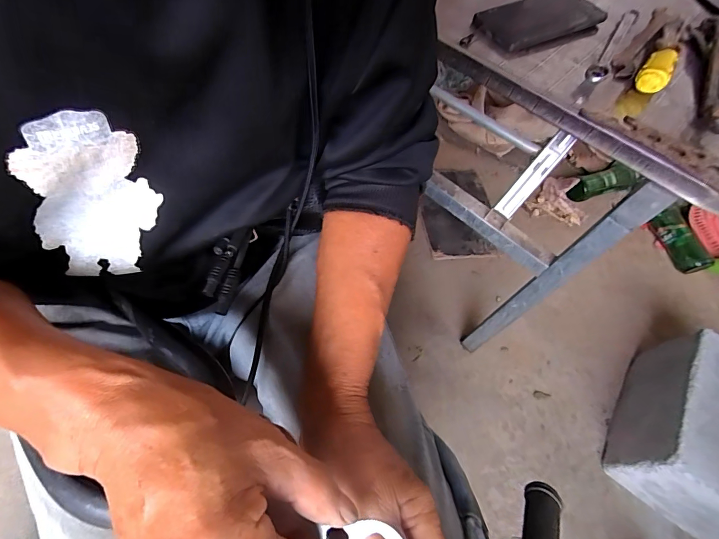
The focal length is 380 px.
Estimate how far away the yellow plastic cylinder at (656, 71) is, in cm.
44.1
